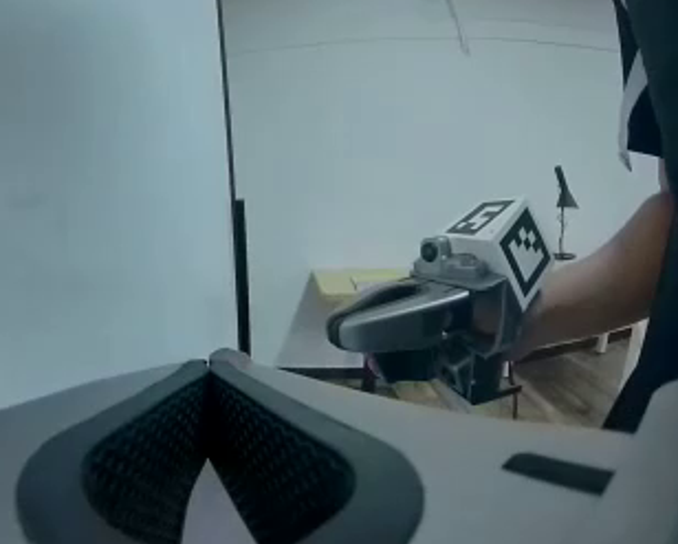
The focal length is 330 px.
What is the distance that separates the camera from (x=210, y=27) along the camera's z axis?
40.8 cm

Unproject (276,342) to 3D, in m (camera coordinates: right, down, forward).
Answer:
(-0.390, 0.469, 2.212)

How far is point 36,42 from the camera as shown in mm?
95

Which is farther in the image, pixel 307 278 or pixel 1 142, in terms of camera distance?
pixel 307 278

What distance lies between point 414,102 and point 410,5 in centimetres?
66.8

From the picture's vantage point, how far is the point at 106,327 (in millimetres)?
191

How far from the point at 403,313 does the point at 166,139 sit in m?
0.259

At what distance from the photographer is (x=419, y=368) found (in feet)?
1.066

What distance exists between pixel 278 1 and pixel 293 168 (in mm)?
1138

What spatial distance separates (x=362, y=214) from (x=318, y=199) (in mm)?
287

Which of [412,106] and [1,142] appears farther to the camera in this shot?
[412,106]

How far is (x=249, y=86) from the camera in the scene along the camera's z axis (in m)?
1.823

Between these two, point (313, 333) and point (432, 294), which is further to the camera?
point (313, 333)

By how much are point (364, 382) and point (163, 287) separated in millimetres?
1864

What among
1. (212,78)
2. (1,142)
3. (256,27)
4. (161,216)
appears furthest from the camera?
(256,27)

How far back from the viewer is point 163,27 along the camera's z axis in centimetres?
24.5

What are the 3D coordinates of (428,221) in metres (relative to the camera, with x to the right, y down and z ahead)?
(0.562, -0.301, 2.184)

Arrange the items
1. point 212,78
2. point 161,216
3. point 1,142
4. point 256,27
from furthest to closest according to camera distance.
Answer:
1. point 256,27
2. point 212,78
3. point 161,216
4. point 1,142

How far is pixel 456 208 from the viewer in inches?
86.31

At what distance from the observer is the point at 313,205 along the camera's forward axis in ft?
6.740

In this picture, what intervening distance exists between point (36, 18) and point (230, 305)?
487 mm

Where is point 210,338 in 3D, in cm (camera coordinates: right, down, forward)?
(-16.8, 9.6, 43.7)

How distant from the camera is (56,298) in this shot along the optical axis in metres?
0.139
